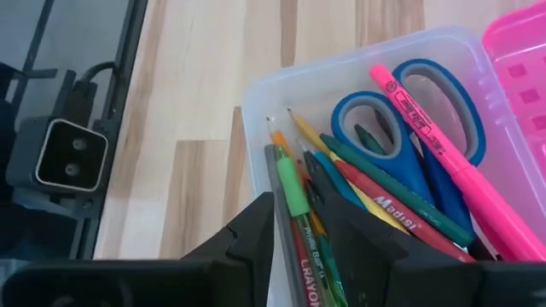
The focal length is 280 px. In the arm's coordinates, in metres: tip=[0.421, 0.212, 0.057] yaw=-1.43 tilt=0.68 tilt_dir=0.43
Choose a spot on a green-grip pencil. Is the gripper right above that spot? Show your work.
Green-grip pencil: at (288, 191)
Going straight down, the gripper lands at: (311, 212)
Offset right in the picture ≈ -0.012 m
Offset up in the picture ≈ 0.012 m
Picture right, in the arm's axes = (cos(yaw), sin(yaw)) = (cos(-1.43), sin(-1.43)) = (0.140, -0.990)
Picture up, in the arm's axes = (-sin(yaw), cos(yaw)) = (0.990, 0.140)
Move = offset right × picture right + offset up × picture up = -0.012 × (0.140, -0.990) + 0.012 × (0.990, 0.140) = (0.010, 0.014) m
Goal = tip + move = (0.421, 0.212) + (0.010, 0.014) = (0.431, 0.226) m
Distance to move = √(0.010² + 0.014²) = 0.017 m
Lined up (within 0.02 m)? 0.017 < 0.02, so yes
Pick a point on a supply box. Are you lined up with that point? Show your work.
Supply box: at (256, 128)
Going straight down, the gripper lands at: (311, 212)
Offset right in the picture ≈ -0.039 m
Offset up in the picture ≈ 0.061 m
Picture right, in the arm's axes = (cos(yaw), sin(yaw)) = (cos(-1.43), sin(-1.43)) = (0.140, -0.990)
Picture up, in the arm's axes = (-sin(yaw), cos(yaw)) = (0.990, 0.140)
Move = offset right × picture right + offset up × picture up = -0.039 × (0.140, -0.990) + 0.061 × (0.990, 0.140) = (0.055, 0.047) m
Goal = tip + move = (0.421, 0.212) + (0.055, 0.047) = (0.476, 0.259) m
Distance to move = √(0.055² + 0.047²) = 0.072 m
Lined up (within 0.02 m)? 0.072 ≥ 0.02, so no
